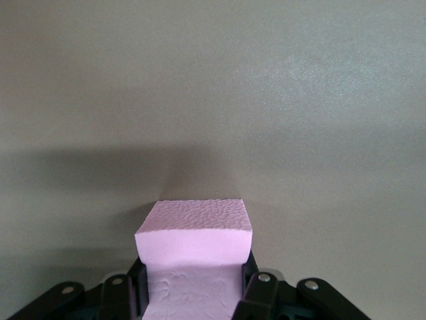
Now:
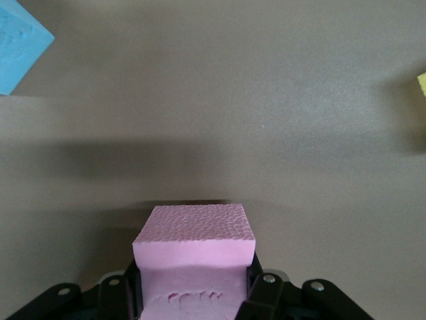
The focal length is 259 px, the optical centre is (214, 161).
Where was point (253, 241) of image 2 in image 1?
moved
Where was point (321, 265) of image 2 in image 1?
[368, 124]
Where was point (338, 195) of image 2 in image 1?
[387, 34]
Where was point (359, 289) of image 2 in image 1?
[412, 152]
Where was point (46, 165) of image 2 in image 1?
[33, 13]
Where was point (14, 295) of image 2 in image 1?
[7, 184]
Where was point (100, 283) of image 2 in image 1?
on the gripper
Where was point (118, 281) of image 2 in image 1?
on the gripper
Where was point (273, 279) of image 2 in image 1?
on the gripper
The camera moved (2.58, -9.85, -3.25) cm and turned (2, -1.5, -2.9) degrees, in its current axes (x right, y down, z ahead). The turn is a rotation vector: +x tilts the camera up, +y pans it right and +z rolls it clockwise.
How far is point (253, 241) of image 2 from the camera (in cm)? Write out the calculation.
In image 1: it moved, so can't triangulate
Depth by eye: about 12.6 cm
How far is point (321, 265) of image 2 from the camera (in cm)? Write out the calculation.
In image 1: (368, 124)
Lens distortion: small
With the camera's turn undone = (368, 124) rotated by (-2, 1.5, 2.9) degrees = (378, 141)
Shift in y = 141 - 265 = -124 px
Pixels from centre = 141 - 161 = -20 px
Depth = (focal length * move down - pixels from centre * move ahead) / shift = (259 * (-9.85) - (-20) * (-3.25)) / (-124) = (-2551.15 - 65) / (-124) = -2616.15 / (-124) = 21.1 cm
